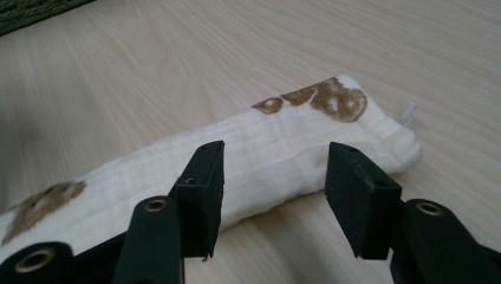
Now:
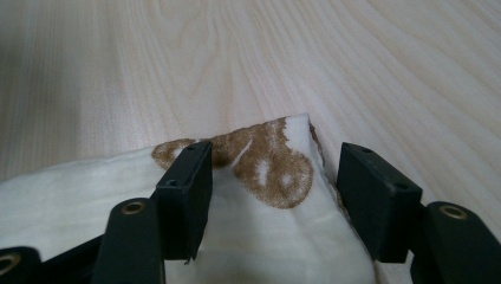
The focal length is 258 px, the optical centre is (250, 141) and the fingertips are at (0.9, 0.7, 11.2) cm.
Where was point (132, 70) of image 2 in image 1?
[131, 103]
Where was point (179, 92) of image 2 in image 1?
[171, 107]
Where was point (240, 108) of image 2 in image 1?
[218, 104]
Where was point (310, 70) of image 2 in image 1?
[256, 72]
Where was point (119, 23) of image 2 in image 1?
[109, 77]
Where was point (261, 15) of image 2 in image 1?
[212, 49]
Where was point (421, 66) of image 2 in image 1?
[322, 53]
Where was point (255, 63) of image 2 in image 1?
[218, 76]
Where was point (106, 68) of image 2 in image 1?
[110, 107]
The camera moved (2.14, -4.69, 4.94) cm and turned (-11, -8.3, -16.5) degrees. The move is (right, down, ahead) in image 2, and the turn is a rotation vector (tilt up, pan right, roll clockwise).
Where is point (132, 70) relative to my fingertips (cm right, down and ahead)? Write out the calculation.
Same point in image 1: (131, 103)
Lens distortion: small
With the camera's turn undone = (131, 103) rotated by (11, 8.3, 16.5) degrees = (190, 26)
Shift in x = 190 - 132 = 58 px
Pixels from centre = 190 - 250 = -60 px
Depth = (focal length * move right - pixels from centre * move ahead) / shift = (258 * 2.14 - (-60) * 4.94) / 58 = (552.12 - (-296.4)) / 58 = 848.52 / 58 = 14.6 cm
Right of the camera = (x - centre x) * depth / focal length = (132 - 250) * 14.6 / 258 = -6.7 cm
Down from the camera = (y - centre y) * depth / focal length = (70 - 141) * 14.6 / 258 = -4.0 cm
From the fingertips = (right, down, depth) - fingertips = (-6.7, -4.0, 14.6) - (0.9, 0.7, 11.2) = (-7.6, -4.7, 3.4) cm
Would closing now pinch that exact spot? no
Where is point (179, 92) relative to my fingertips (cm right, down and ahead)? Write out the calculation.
Same point in image 1: (171, 107)
Lens distortion: small
With the camera's turn undone = (171, 107) rotated by (11, 8.3, 16.5) degrees = (227, 41)
Shift in y = 41 - 92 = -51 px
Pixels from centre = 41 - 141 = -100 px
Depth = (focal length * move down - pixels from centre * move ahead) / shift = (258 * (-4.69) - (-100) * 4.94) / (-51) = (-1210.02 - (-494)) / (-51) = -716.02 / (-51) = 14.0 cm
Right of the camera = (x - centre x) * depth / focal length = (179 - 250) * 14.0 / 258 = -3.9 cm
Down from the camera = (y - centre y) * depth / focal length = (92 - 141) * 14.0 / 258 = -2.7 cm
From the fingertips = (right, down, depth) - fingertips = (-3.9, -2.7, 14.0) - (0.9, 0.7, 11.2) = (-4.8, -3.4, 2.8) cm
Would closing now pinch that exact spot? no
